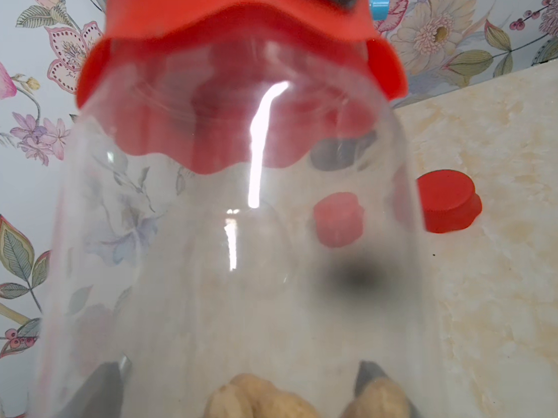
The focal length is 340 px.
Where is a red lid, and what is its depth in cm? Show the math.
Position in the image: (448, 194)
Endpoints: (444, 170), (456, 230)
Size in the image = √((456 − 444)² + (230 − 170)²) = 61 px
Actual size ≈ 6.8 cm
Depth = focal length × actual size ÷ size in the image = 340 × 6.8 ÷ 61 = 37.9 cm
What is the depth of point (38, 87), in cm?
52.8
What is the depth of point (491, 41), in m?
0.560
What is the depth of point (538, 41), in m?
0.542
